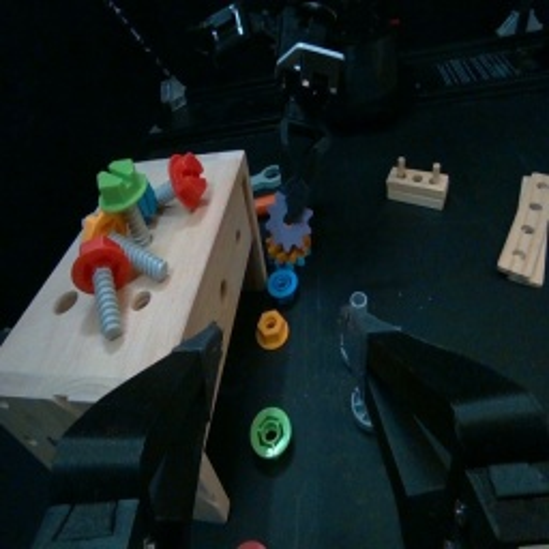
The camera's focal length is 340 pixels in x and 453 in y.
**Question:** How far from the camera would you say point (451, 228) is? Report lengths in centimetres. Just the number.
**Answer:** 39.9

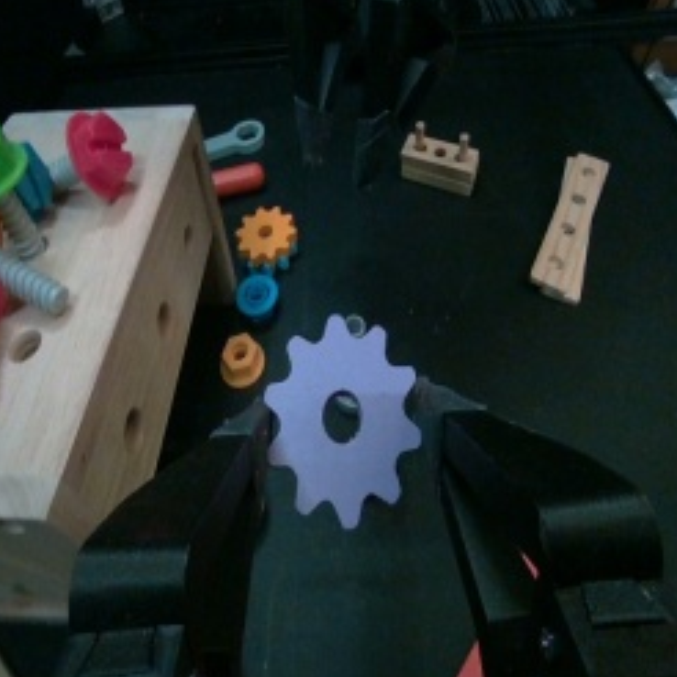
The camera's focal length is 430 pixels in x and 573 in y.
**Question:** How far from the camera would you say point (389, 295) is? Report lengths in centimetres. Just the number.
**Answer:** 36.1

